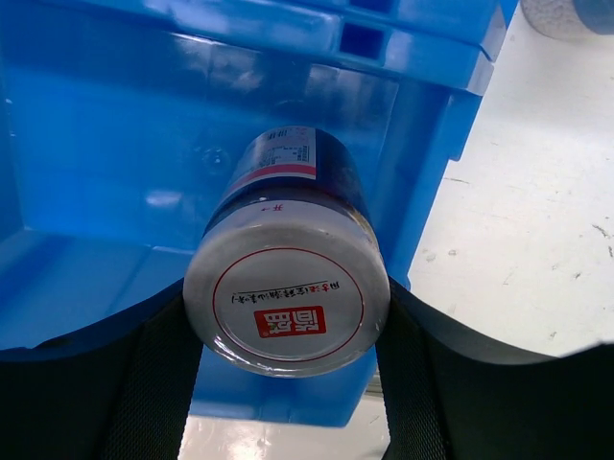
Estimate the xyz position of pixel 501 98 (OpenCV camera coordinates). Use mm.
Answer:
(110, -78, 212)

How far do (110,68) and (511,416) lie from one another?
8.73 inches

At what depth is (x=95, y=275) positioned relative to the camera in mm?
205

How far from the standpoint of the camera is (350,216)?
0.11 m

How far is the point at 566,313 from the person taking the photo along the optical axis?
28.7 cm

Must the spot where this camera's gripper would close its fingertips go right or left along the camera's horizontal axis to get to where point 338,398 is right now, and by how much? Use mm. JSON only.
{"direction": "right", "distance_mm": 20}

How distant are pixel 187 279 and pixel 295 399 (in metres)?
0.08

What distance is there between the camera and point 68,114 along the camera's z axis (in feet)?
0.66

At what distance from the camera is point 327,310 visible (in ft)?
0.35

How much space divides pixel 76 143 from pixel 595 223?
1.085 ft

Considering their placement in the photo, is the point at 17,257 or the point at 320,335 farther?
the point at 17,257

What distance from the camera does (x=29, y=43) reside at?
18.4cm

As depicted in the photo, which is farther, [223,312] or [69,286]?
[69,286]

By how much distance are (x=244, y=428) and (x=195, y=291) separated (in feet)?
0.84

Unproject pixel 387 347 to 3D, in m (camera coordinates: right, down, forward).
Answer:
(0.025, 0.035, 0.117)

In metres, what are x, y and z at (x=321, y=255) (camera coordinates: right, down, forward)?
(0.004, 0.005, 0.100)

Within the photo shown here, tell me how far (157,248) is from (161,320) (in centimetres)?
15.2

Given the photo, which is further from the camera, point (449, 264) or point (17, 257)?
point (449, 264)

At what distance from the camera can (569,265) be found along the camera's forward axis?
10.51 inches

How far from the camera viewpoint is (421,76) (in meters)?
0.10

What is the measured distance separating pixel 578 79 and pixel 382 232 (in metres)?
0.14

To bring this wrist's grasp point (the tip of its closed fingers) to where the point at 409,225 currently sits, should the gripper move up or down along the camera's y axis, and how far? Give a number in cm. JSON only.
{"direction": "up", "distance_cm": 2.2}

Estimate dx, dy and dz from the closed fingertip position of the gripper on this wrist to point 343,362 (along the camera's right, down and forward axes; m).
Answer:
(0.018, 0.024, -0.031)

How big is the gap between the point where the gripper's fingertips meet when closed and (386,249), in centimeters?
7.3

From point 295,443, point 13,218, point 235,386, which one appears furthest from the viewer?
point 295,443

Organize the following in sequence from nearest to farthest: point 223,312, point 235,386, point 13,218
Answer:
1. point 223,312
2. point 235,386
3. point 13,218

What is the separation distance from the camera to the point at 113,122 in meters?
0.20
